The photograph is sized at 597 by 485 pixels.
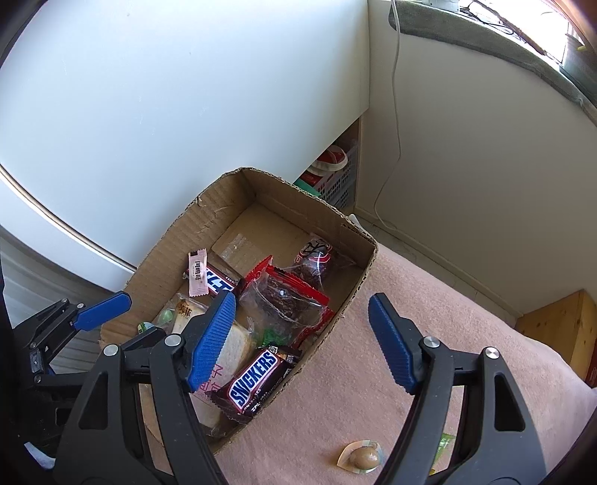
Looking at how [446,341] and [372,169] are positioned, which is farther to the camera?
[372,169]

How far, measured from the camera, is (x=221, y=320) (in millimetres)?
95

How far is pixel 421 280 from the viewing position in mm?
202

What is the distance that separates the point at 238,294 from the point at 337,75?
0.419m

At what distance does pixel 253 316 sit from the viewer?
0.608 feet

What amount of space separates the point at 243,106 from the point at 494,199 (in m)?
0.599

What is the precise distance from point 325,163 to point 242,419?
1.988 feet

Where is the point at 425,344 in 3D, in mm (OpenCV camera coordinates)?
(46, 40, 69)

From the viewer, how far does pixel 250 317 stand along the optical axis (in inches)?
7.23

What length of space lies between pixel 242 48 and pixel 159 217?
0.228 meters

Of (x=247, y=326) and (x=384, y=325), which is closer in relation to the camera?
(x=384, y=325)

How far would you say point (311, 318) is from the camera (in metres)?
0.182

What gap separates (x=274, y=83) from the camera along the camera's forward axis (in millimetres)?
272

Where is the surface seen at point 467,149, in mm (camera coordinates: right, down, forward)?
(386, -200, 396)

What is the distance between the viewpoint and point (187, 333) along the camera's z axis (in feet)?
0.254

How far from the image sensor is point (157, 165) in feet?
0.681

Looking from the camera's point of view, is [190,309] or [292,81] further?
[292,81]

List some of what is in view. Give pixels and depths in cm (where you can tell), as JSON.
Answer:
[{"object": "small wrapped sweet", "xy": [362, 455]}, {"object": "cardboard box", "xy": [179, 239], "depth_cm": 21.5}, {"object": "lilac basket", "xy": [340, 179], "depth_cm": 70.4}, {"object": "pink sachet", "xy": [198, 274], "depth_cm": 21.1}, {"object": "wooden crate", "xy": [556, 325]}, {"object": "pink cloth", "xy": [466, 321], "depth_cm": 17.3}]
